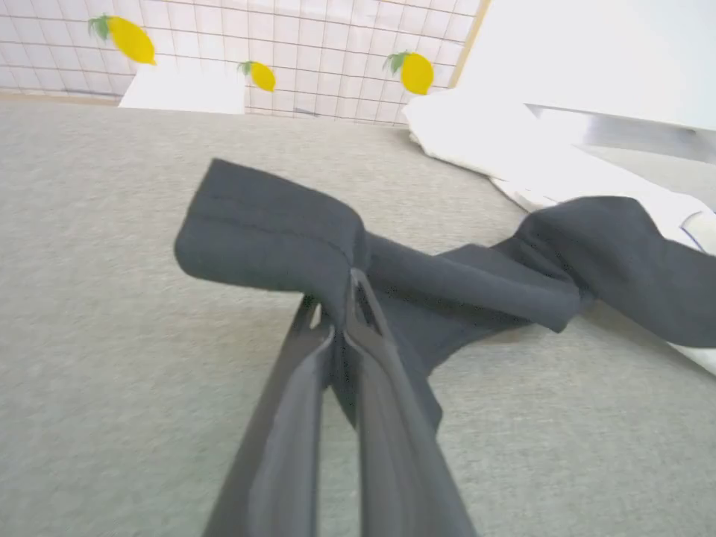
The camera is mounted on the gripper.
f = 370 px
- Estimate depth: the spot at pixel column 550, row 481. Use centimeters.
- 18.4 cm
- Which is further into the scene, the spot at pixel column 0, row 474 or the spot at pixel column 28, row 148?
- the spot at pixel column 28, row 148
- please estimate depth for the spot at pixel column 569, row 444
Use centimeters.
- 19.6 cm
- Is the spot at pixel column 13, row 498 in front of the spot at pixel column 201, row 54, as seen from the camera? Yes or no?
- yes
